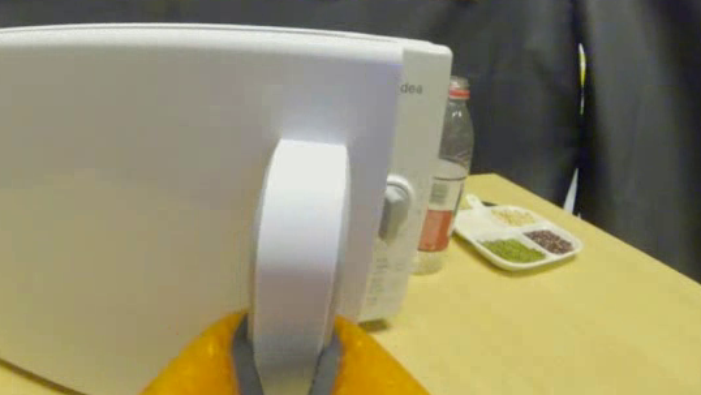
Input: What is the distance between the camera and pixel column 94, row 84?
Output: 10.2 cm
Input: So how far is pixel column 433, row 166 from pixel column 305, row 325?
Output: 21.3 cm
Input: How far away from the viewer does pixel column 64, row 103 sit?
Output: 10.4 cm
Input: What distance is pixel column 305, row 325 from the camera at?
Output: 10.4 cm
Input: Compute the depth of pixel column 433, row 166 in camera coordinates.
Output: 29.5 cm
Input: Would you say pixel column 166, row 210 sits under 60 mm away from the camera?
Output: Nope
